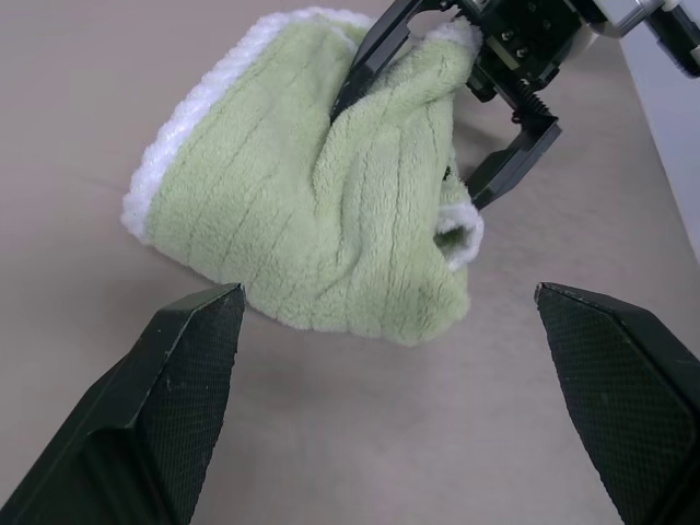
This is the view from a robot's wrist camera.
the point at (313, 143) distance to camera (mm):
165
camera-to-crumpled light-green terry towel at (327, 208) distance (mm):
150
the point at (665, 38)/the point at (599, 462) farther from lens:
point at (665, 38)
deeper object, the point at (482, 98) vs the point at (314, 335):
point at (482, 98)
excess range of the point at (547, 81) relative to the point at (408, 279) (mm):
47
the crumpled light-green terry towel at (327, 208) / the point at (482, 98) distance (mm):
120
